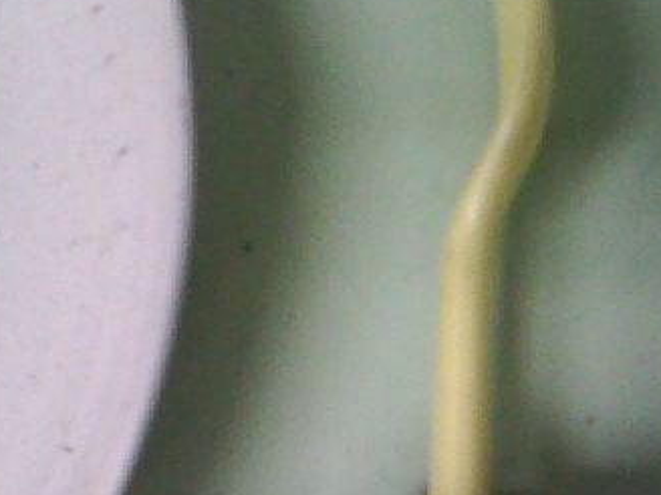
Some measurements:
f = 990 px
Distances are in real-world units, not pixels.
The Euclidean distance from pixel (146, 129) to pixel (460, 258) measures 4.6 centimeters.
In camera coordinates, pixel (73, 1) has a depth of 14.7 centimeters.
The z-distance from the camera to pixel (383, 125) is 13.5 centimeters.
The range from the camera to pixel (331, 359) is 13.2 centimeters.
